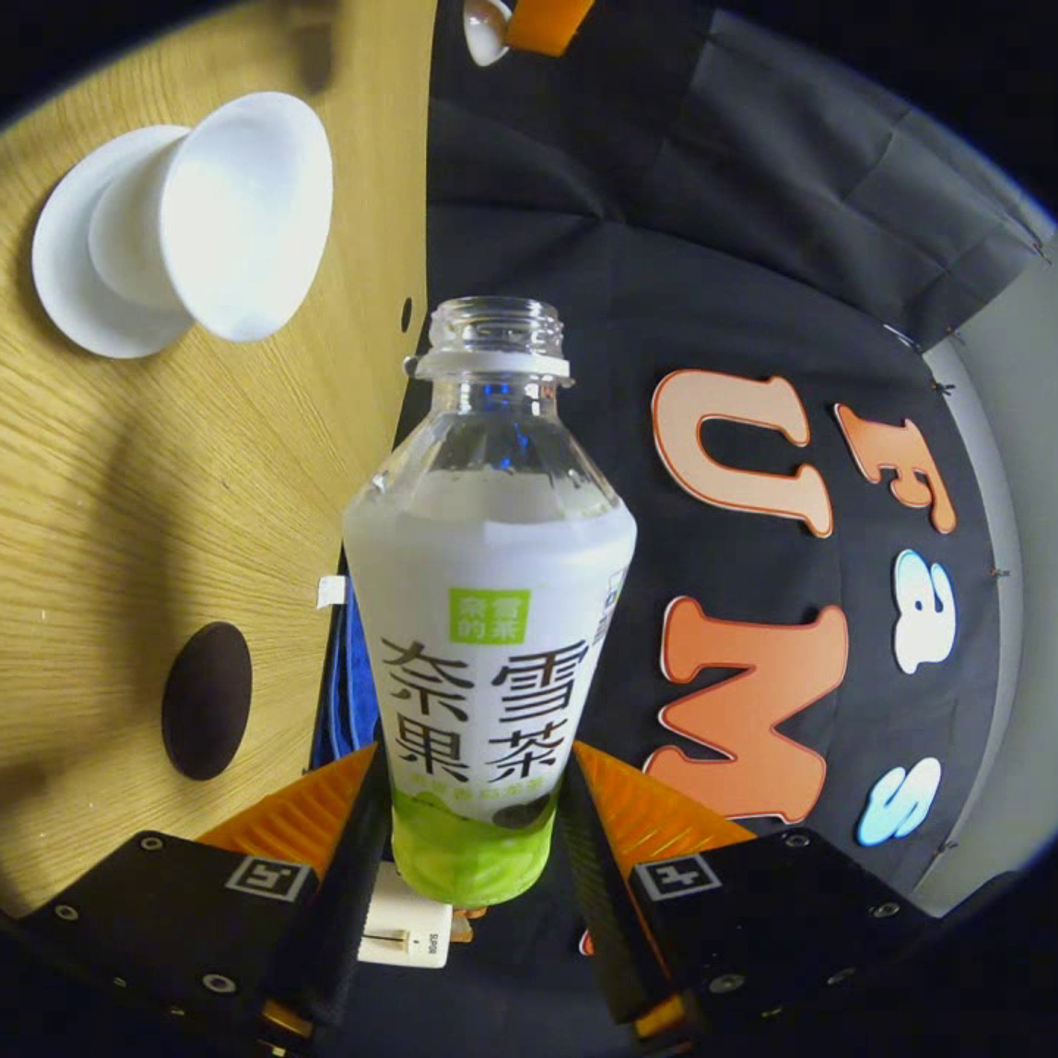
How wide should I open the fingers to get around the bottle? Measure in millimeters. 49
